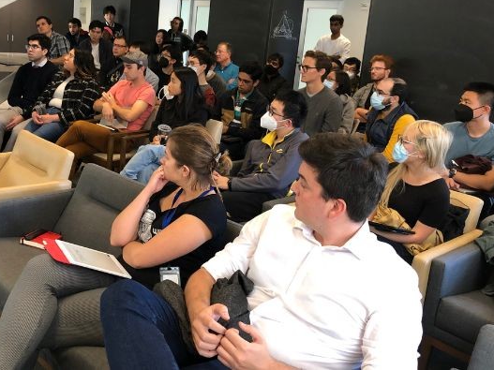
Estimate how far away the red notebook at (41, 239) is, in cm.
279.3
